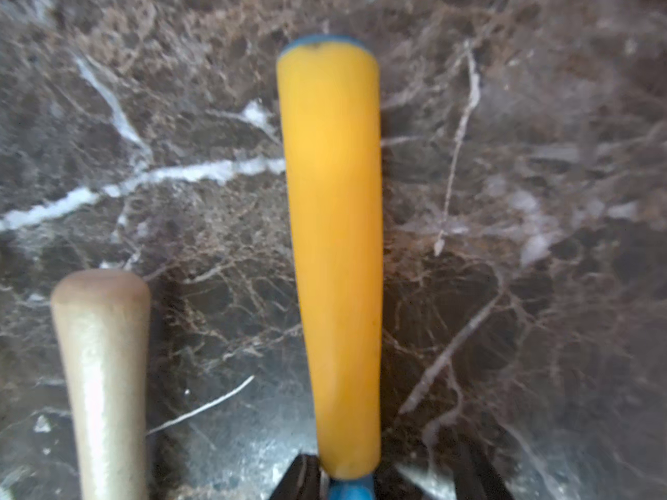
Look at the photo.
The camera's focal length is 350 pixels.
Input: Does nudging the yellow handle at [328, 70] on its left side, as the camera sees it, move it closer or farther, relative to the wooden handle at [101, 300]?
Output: farther
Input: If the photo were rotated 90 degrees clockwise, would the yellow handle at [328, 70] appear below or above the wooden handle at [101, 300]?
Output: below
